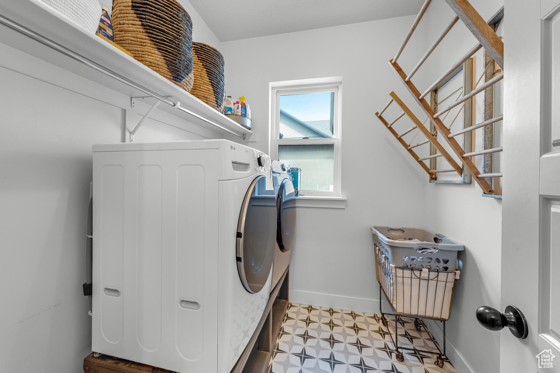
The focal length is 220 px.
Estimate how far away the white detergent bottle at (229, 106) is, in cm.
194.5
